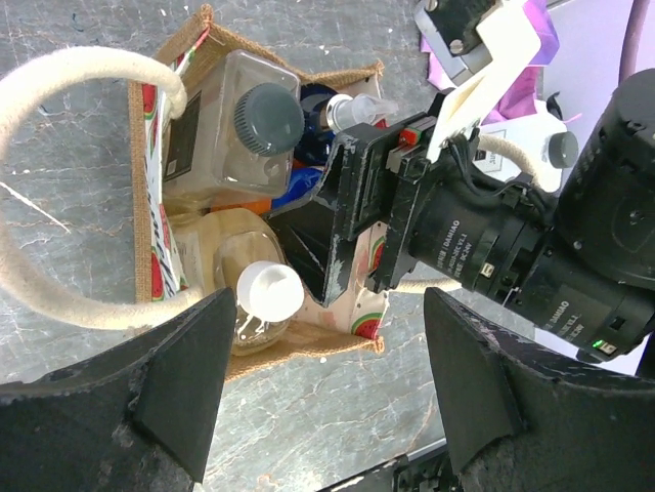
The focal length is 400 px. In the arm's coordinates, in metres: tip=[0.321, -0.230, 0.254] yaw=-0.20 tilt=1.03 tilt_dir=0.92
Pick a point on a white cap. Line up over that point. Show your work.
White cap: pixel (269, 286)
Going straight down, the gripper lands at: (253, 284)
Gap right in the picture ≈ 0.006 m
Gap up in the picture ≈ -0.002 m
Picture right, in the arm's axes = (cos(yaw), sin(yaw)) = (cos(-0.20), sin(-0.20)) = (0.980, -0.199)
Picture up, in the arm's axes = (-sin(yaw), cos(yaw)) = (0.199, 0.980)
Move = gap right × picture right + gap up × picture up = 0.006 × (0.980, -0.199) + (-0.002) × (0.199, 0.980) = (0.005, -0.003) m
Goal = tip + move = (0.321, -0.230) + (0.005, -0.003) = (0.326, -0.233) m
Length of the move = √(0.005² + (-0.003)²) = 0.006 m
Lined up before moving (within 0.02 m)? 0.006 < 0.02, so yes
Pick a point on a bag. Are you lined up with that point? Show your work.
Bag: pixel (317, 333)
Going straight down, the gripper lands at: (253, 284)
Gap right in the picture ≈ 0.087 m
Gap up in the picture ≈ -0.050 m
Picture right, in the arm's axes = (cos(yaw), sin(yaw)) = (cos(-0.20), sin(-0.20)) = (0.980, -0.199)
Picture up, in the arm's axes = (-sin(yaw), cos(yaw)) = (0.199, 0.980)
Move = gap right × picture right + gap up × picture up = 0.087 × (0.980, -0.199) + (-0.050) × (0.199, 0.980) = (0.075, -0.066) m
Goal = tip + move = (0.321, -0.230) + (0.075, -0.066) = (0.396, -0.296) m
Length of the move = √(0.075² + (-0.066)²) = 0.100 m
Lined up (within 0.02 m)? 0.100 ≥ 0.02, so no
